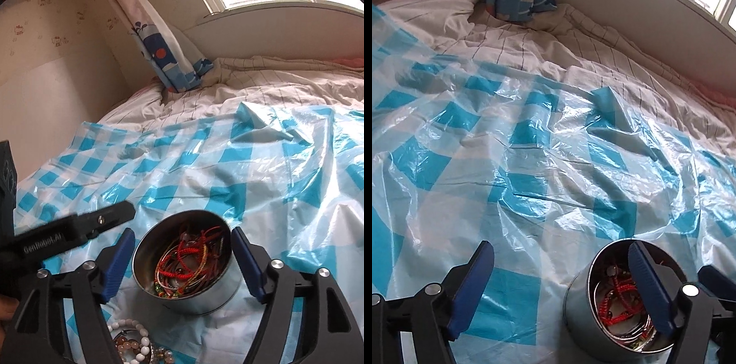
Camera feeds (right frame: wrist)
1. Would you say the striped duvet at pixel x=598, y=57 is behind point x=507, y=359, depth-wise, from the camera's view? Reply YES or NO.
YES
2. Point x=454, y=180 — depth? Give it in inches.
7.9 in
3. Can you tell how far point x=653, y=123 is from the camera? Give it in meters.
0.449 m
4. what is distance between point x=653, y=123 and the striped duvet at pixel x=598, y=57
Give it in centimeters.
36.2 cm
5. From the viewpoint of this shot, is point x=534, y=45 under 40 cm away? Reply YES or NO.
NO
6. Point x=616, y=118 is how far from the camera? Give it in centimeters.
39.7 cm
